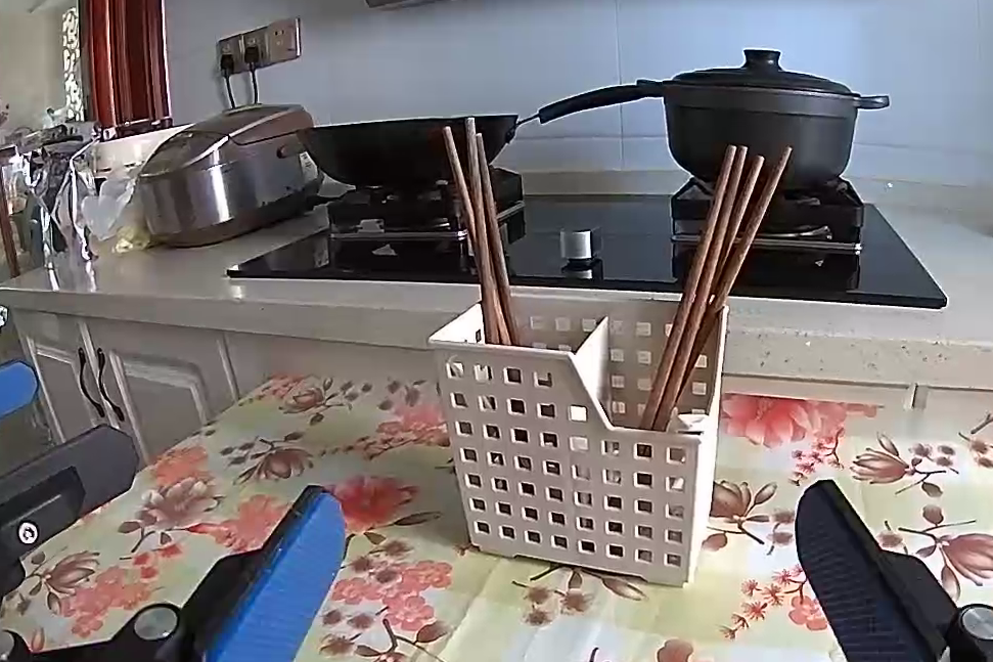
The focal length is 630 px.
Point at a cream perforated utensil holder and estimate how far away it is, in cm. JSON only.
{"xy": [556, 480], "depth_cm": 33.9}
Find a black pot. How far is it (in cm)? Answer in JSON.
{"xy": [756, 105], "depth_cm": 59.6}
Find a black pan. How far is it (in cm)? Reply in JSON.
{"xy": [403, 151], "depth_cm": 72.5}
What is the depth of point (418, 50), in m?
1.086
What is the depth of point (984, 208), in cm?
87.3
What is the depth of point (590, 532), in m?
0.345
